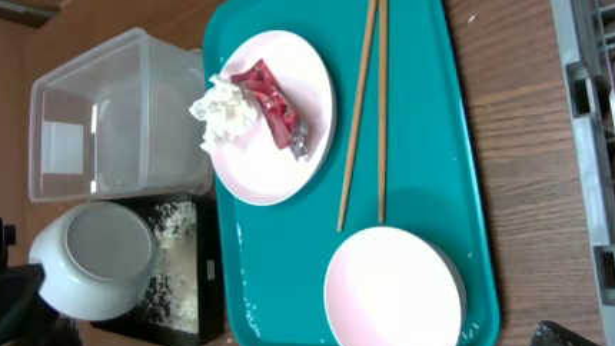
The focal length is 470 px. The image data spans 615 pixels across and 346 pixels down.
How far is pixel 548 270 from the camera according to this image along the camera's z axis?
335 mm

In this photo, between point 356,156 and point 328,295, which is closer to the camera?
point 328,295

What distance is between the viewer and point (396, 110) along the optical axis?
416 millimetres

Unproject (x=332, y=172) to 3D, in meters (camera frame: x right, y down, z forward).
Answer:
(0.025, -0.001, 0.457)

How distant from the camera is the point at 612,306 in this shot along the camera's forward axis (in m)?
0.226

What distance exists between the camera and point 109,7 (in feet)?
2.531

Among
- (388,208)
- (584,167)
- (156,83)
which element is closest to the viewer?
(584,167)

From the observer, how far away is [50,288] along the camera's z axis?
16.04 inches

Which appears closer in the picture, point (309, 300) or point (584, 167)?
point (584, 167)

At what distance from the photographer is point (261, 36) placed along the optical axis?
0.499m

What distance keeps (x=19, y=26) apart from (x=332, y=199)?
3.138ft

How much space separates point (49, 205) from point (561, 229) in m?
0.881

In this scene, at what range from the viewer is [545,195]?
13.36 inches

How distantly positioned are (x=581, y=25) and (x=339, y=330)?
0.281 meters

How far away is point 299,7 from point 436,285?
0.314 meters

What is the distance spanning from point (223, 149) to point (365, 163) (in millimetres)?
189

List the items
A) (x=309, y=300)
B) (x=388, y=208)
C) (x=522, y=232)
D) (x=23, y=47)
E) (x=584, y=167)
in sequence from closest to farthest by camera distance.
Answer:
(x=584, y=167)
(x=522, y=232)
(x=388, y=208)
(x=309, y=300)
(x=23, y=47)

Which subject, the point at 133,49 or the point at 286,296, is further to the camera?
the point at 133,49

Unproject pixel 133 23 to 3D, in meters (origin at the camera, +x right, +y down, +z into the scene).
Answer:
(-0.270, -0.233, 0.718)

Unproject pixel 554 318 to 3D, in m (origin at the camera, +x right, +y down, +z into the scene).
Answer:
(0.177, 0.104, 0.331)

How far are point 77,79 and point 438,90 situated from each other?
0.525 m

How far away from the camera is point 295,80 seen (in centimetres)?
48.5

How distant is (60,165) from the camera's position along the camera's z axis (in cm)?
71.1
